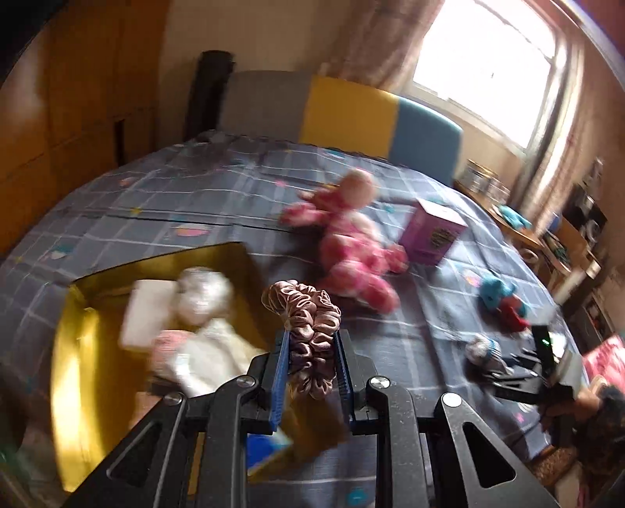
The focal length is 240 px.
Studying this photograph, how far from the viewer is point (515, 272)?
22.01 inches

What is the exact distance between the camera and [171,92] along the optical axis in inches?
34.02

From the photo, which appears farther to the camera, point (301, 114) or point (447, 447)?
point (301, 114)

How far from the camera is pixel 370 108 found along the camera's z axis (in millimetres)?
809

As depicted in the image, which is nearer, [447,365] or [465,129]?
[447,365]

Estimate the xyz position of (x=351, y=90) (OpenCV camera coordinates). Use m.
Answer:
(0.170, -0.760, 0.776)

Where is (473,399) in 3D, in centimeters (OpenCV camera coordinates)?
(22.7, 17.7, 24.3)

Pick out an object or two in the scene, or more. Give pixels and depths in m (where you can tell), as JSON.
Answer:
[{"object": "gold box", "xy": [78, 352]}, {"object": "dusty-pink satin scrunchie", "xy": [310, 331], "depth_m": 0.116}]

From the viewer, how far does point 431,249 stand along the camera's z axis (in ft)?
1.41

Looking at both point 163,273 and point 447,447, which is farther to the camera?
point 163,273

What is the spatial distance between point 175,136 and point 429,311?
1448 mm

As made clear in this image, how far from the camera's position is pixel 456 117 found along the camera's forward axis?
1.00 m

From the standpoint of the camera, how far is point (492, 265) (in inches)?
21.27

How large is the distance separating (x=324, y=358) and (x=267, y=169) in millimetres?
648

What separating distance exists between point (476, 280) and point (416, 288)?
234 mm

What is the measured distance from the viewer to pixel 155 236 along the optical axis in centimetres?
37.0

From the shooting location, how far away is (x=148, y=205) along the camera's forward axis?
43.6 centimetres

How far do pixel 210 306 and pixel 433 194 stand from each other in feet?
2.45
